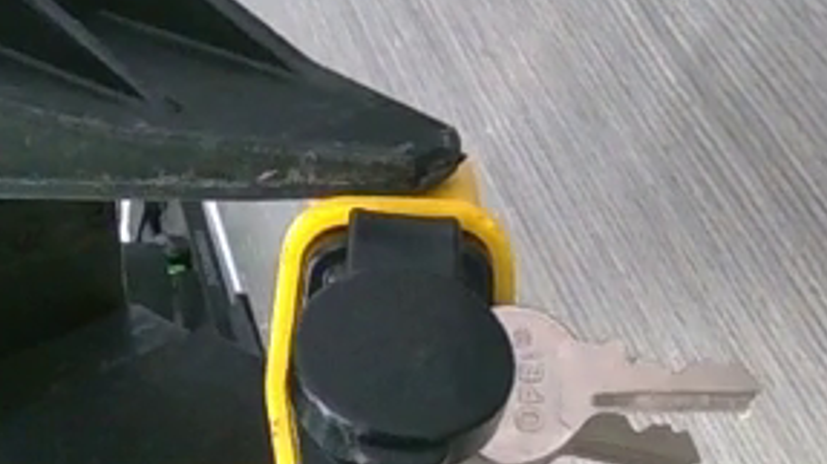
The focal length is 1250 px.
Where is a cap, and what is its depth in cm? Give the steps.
Pixel: (393, 355)
Opposite edges: (295, 371), (514, 371)
Span in the image = 514 - 295 = 219 px
Actual span ≈ 2.2 cm
Distance = focal length · actual span / span in the image = 1250 · 2.2 / 219 = 12.6 cm
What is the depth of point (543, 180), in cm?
30.6
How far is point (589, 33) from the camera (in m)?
0.289
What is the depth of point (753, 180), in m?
0.240
